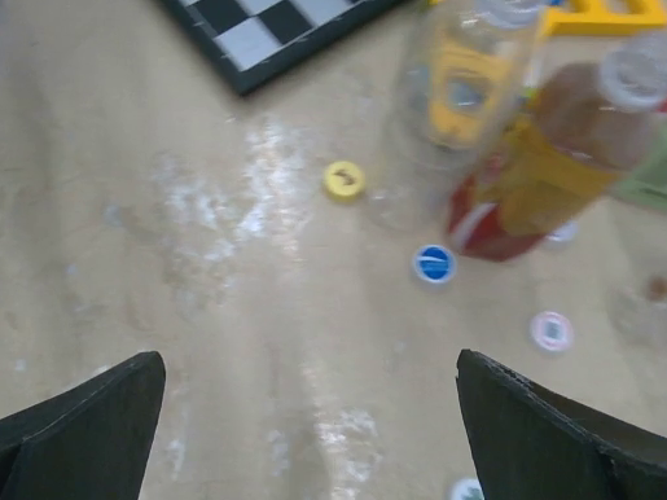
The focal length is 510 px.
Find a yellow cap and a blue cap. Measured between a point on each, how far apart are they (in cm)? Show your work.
Yellow cap: pixel (345, 181), depth ≈ 37.5 cm
Blue cap: pixel (434, 263), depth ≈ 36.2 cm
Difference in the image plane ≈ 8.7 cm
Depth difference = 37.5 - 36.2 = 1.3 cm
Straight-line distance = √(difference in the image plane² + depth difference²) = √(8.7² + 1.3²) = 8.8 cm
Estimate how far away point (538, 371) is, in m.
0.365
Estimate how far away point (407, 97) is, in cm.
25.9
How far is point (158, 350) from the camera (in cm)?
34.3
